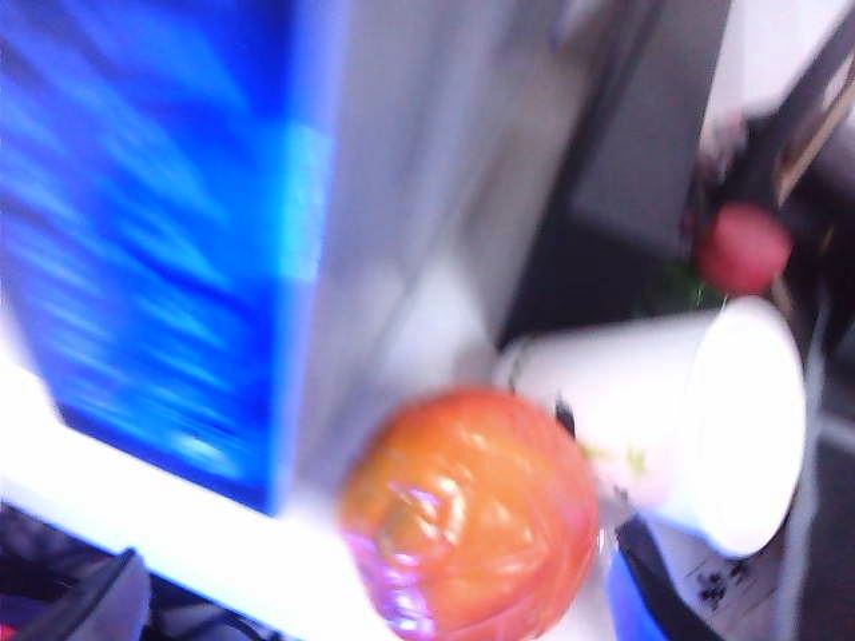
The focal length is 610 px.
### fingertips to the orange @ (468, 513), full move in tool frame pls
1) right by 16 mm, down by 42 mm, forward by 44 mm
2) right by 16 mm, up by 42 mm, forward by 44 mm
1)

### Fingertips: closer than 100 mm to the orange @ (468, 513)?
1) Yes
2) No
1)

